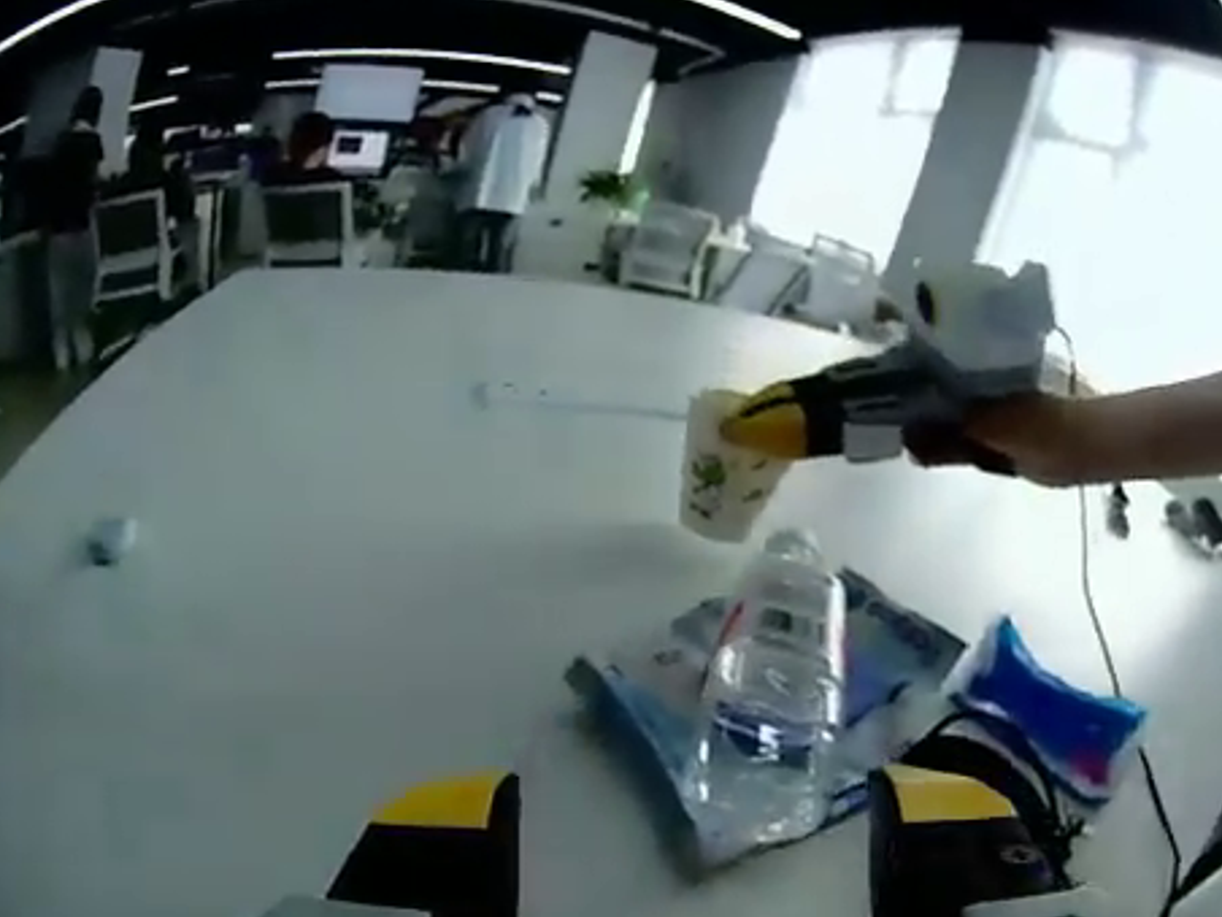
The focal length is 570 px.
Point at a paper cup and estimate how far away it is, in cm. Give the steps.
Position in the image: (725, 482)
Opposite edges: (685, 462), (782, 471)
Size in pixels = √((782 - 685)² + (471 - 462)²) = 97 px
Real size ≈ 5.8 cm
Depth = focal length × real size / size in pixels = 570 × 5.8 / 97 = 34.1 cm
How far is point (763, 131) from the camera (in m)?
3.81
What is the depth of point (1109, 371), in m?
1.85
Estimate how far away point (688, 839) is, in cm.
20.1
